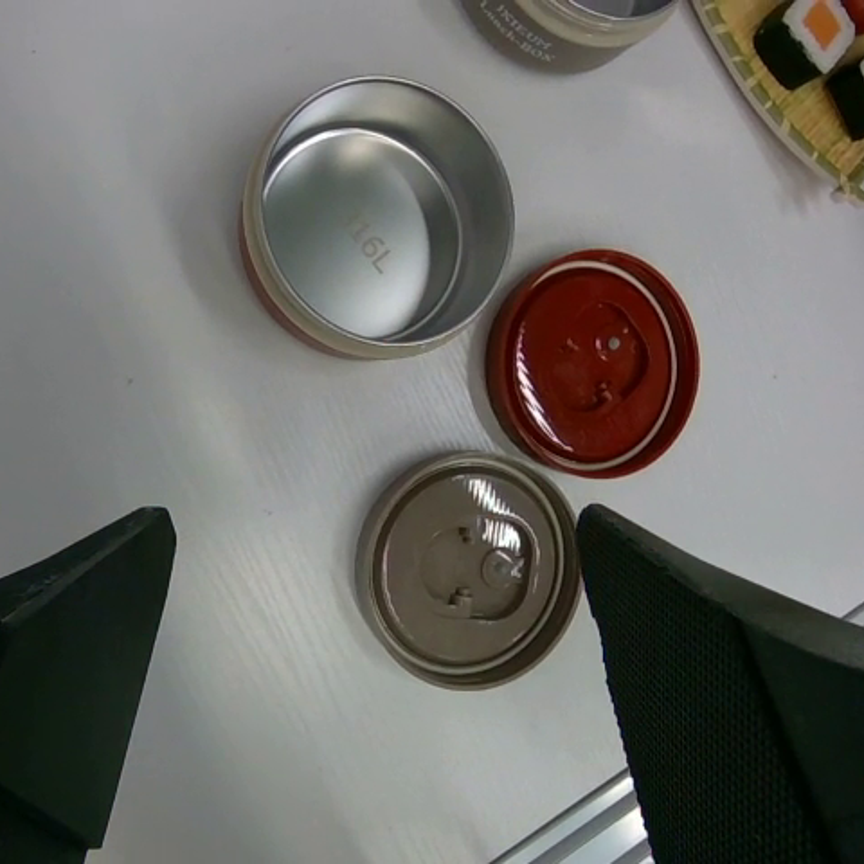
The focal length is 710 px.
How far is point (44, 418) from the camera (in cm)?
29.5
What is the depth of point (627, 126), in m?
0.375
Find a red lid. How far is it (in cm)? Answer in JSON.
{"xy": [593, 351], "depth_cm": 36.7}
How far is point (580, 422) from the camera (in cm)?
36.2
